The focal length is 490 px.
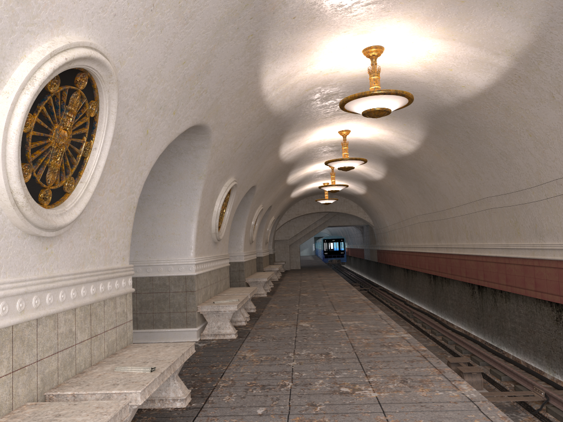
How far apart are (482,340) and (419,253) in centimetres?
575

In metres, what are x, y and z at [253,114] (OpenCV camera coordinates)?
(-0.42, -1.45, 7.32)

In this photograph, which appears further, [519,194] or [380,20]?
[519,194]

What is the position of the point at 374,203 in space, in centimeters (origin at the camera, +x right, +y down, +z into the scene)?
(412, -35, 2156)

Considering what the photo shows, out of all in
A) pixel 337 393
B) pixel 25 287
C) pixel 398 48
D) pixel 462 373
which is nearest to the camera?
pixel 25 287

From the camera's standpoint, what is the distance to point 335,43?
630 centimetres

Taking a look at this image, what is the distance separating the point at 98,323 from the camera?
3837mm

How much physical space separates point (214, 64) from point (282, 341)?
396cm

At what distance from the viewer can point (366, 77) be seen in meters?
7.85

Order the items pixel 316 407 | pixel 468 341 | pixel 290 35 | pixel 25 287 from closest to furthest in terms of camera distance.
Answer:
1. pixel 25 287
2. pixel 316 407
3. pixel 290 35
4. pixel 468 341

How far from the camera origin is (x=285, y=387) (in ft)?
15.4

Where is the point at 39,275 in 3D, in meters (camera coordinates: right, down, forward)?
(-1.50, 0.40, 3.02)

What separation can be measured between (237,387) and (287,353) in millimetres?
1532

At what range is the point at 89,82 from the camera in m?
3.32

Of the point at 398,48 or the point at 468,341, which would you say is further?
the point at 468,341

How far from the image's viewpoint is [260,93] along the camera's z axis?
673cm

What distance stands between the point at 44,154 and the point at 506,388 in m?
7.67

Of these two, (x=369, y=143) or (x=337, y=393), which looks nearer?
(x=337, y=393)

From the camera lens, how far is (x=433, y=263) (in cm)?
1494

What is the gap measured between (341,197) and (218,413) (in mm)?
22257

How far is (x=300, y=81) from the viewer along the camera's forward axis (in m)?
7.27

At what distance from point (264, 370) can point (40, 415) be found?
303cm

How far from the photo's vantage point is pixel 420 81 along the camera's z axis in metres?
7.76
